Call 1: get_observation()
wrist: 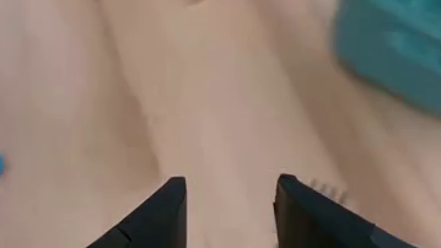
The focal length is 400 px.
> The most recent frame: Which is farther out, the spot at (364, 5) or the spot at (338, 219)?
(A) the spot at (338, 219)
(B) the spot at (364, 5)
(B)
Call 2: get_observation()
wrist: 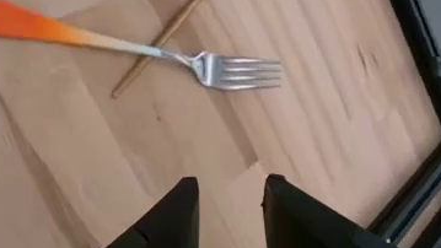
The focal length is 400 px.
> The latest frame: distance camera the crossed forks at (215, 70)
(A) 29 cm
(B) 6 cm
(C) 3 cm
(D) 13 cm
(A)
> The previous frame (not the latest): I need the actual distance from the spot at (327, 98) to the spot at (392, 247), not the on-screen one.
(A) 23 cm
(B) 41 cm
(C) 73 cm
(A)
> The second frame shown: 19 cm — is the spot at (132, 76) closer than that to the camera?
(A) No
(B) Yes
(A)
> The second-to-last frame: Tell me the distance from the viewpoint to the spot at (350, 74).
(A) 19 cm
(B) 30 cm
(B)
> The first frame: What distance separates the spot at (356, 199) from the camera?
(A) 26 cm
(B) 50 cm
(A)
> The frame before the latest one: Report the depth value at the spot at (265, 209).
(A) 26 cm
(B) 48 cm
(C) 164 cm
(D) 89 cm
(A)
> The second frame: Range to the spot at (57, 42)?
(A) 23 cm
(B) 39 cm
(A)
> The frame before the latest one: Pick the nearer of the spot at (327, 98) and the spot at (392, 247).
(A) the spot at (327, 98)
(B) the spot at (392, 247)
(B)
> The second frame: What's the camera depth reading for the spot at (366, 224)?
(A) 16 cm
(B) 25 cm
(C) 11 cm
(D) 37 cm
(D)
